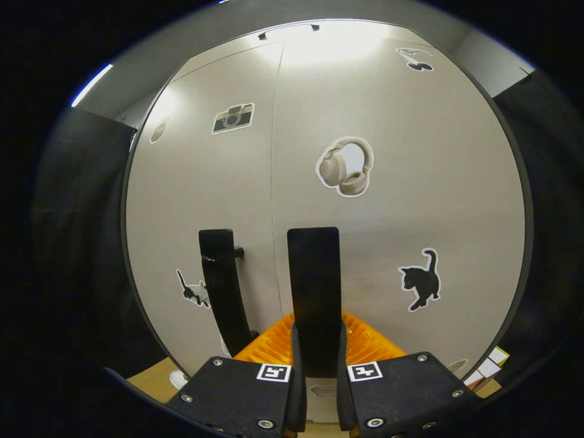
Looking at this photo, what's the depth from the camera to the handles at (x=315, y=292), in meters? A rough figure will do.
I'd say 0.11 m.
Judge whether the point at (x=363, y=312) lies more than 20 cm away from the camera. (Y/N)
N.
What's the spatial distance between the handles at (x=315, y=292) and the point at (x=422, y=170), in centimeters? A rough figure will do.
Best guess: 14 cm.
